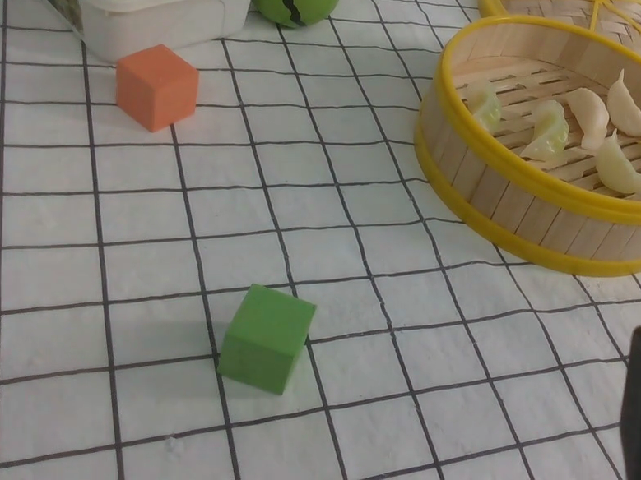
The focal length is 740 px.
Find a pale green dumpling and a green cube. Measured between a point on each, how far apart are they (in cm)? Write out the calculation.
Pale green dumpling: pixel (545, 148), depth ≈ 56.7 cm
Green cube: pixel (264, 341), depth ≈ 36.3 cm
Difference in the image plane ≈ 20.1 cm
Depth difference = 56.7 - 36.3 = 20.4 cm
Total distance = √(difference in the image plane² + depth difference²) = √(20.1² + 20.4²) = 28.6 cm
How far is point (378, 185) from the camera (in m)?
0.527
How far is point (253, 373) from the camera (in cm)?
37.6
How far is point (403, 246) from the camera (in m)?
0.489
